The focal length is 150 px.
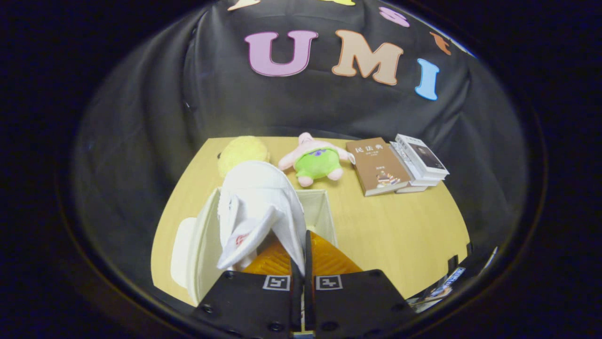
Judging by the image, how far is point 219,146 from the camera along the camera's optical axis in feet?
2.03

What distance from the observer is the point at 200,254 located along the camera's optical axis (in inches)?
6.02

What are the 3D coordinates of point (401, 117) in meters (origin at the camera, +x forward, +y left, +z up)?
(0.708, -0.566, 0.388)

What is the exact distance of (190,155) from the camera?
703 mm

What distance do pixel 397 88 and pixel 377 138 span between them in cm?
37.6

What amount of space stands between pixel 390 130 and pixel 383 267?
82.3 centimetres

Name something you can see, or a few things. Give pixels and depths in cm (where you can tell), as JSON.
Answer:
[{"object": "white shoe", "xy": [261, 211]}, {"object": "yellow plush", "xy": [242, 152], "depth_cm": 43.3}, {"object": "pink plush", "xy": [314, 160], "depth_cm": 43.3}, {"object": "table", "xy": [400, 230], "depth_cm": 37.4}, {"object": "open box", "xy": [324, 211], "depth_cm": 25.6}]

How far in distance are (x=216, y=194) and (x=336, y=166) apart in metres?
0.32

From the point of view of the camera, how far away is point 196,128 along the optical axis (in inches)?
28.05

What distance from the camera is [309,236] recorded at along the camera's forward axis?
134 millimetres

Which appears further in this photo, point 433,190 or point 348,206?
point 433,190

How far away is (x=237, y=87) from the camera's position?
23.32 inches

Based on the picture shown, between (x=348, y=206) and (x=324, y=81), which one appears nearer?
(x=348, y=206)

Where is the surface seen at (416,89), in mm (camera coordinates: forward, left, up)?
(547, -628, 554)

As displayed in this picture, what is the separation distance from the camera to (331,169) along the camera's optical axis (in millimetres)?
431

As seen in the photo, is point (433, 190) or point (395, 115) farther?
point (395, 115)

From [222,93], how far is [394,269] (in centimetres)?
106.3

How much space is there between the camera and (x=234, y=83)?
570 millimetres
